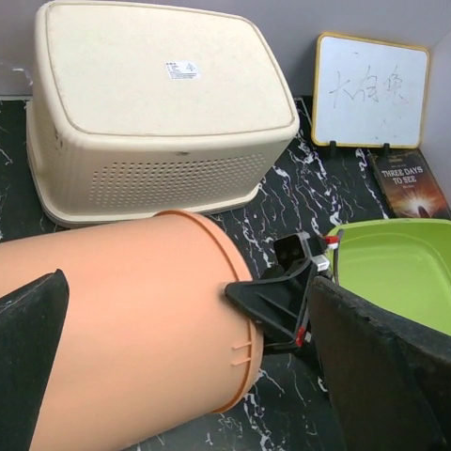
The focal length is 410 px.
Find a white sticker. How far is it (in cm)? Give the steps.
Position in the image: (182, 69)
Opposite edges: (166, 70), (198, 70)
Apparent size = 198 - 166 = 32 px
Real size ≈ 4.4 cm
Distance from the camera = focal length * real size / apparent size = 410 * 4.4 / 32 = 56.4 cm
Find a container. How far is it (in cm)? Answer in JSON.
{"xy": [158, 361], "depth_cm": 32.7}
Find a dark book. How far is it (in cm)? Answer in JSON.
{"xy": [404, 176], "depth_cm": 87.5}
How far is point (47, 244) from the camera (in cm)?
34.3
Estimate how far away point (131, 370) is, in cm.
31.5
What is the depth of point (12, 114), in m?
0.652
